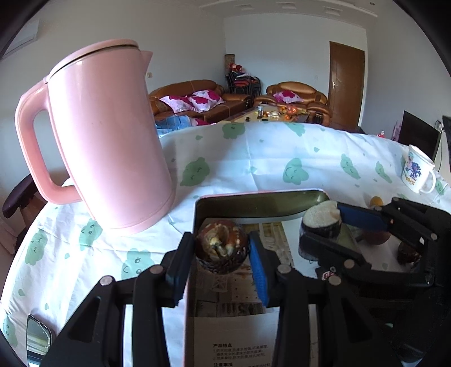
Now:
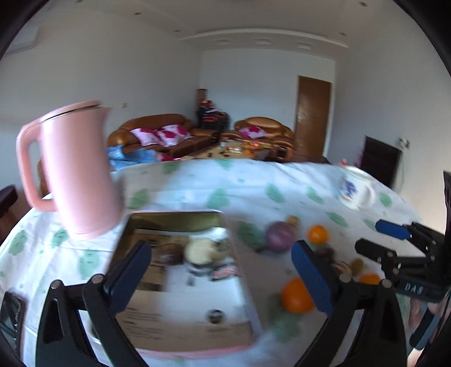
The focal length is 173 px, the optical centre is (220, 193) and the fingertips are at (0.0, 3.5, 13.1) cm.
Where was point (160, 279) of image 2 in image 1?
[255, 293]
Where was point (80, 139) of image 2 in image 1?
[111, 91]
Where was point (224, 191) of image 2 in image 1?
[300, 161]
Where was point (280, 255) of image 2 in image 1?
[376, 246]
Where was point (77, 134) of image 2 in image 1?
[105, 84]
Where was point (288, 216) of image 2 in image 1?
[366, 195]
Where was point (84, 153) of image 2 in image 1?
[119, 111]
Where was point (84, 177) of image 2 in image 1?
[120, 146]
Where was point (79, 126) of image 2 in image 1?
[110, 72]
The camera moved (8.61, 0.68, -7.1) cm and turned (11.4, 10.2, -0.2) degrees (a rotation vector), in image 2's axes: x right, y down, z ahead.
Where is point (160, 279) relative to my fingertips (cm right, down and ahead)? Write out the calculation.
Same point in image 1: (255, 293)
Lens distortion: too large to triangulate
Depth by eye ~ 19.2 cm
Right of the camera ~ -7.7 cm
Down from the camera ~ 11.0 cm
Offset = (right, down, depth) - fingertips = (-7.7, 11.0, 19.2) - (0.0, 3.5, 13.1) = (-7.7, 7.5, 6.1) cm
Is that point where the fingertips would close? no
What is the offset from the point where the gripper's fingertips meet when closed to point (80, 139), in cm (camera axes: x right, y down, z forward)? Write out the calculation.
Same point in image 1: (111, 91)
Lens distortion: too large to triangulate
Depth by eye ~ 18.7 cm
Right of the camera ~ -21.1 cm
Down from the camera ~ -8.0 cm
Offset = (right, down, depth) - fingertips = (-21.1, -8.0, 18.7) - (0.0, 3.5, 13.1) = (-21.1, -11.5, 5.6) cm
Is that point where the fingertips would close? no
